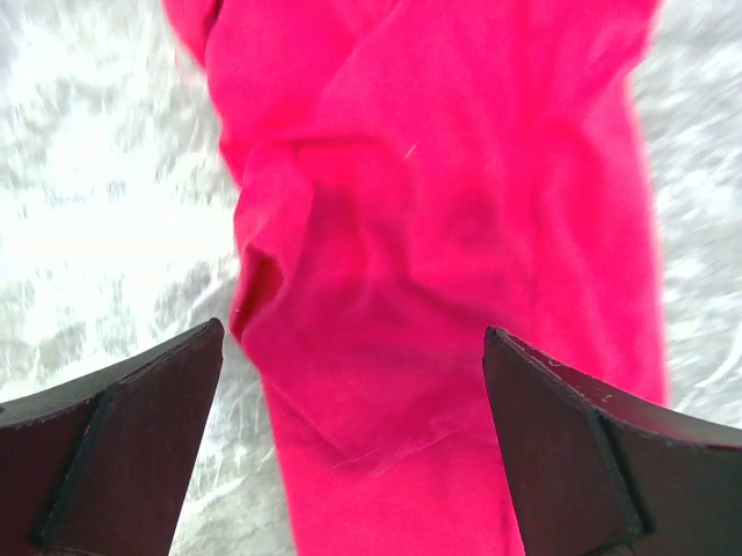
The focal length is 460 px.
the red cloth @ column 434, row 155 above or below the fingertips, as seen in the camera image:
Above.
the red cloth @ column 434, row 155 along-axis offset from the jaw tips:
8.2 centimeters.
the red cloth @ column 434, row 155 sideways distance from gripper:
Right: 3.2 centimeters.
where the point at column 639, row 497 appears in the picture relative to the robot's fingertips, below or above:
Below.
